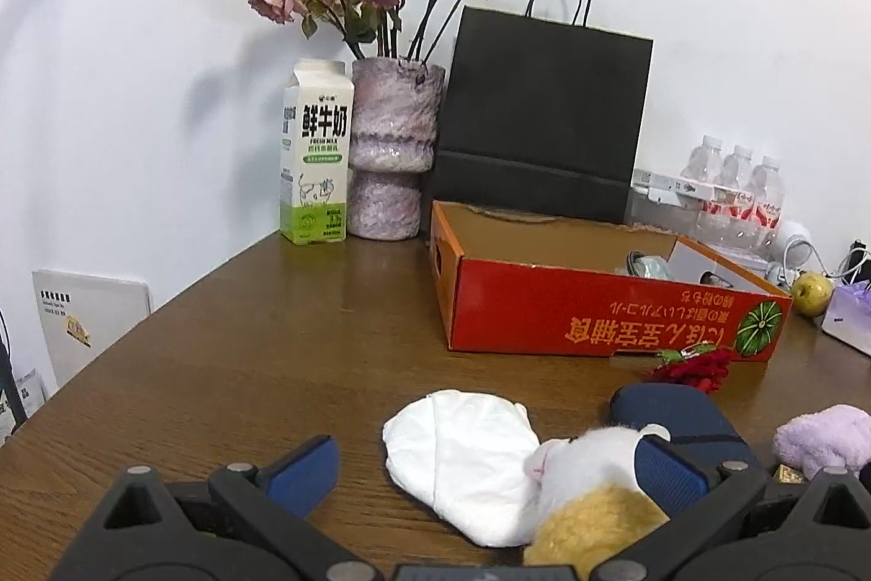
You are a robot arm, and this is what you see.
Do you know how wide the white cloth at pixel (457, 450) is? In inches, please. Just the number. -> 2.5
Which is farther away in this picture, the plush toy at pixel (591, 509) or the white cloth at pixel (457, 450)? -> white cloth
